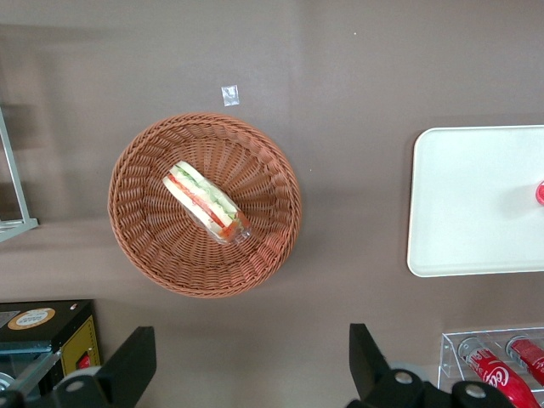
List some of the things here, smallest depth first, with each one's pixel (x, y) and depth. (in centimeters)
1. wrapped sandwich: [206, 203], 45.7 cm
2. black yellow box: [42, 343], 47.1 cm
3. white metal stand: [9, 229], 51.7 cm
4. small silver square: [230, 97], 52.5 cm
5. brown wicker basket: [151, 228], 55.8 cm
6. red Coca-Cola bottle: [492, 371], 57.0 cm
7. white rectangular tray: [475, 209], 57.9 cm
8. clear plastic bin: [452, 369], 64.9 cm

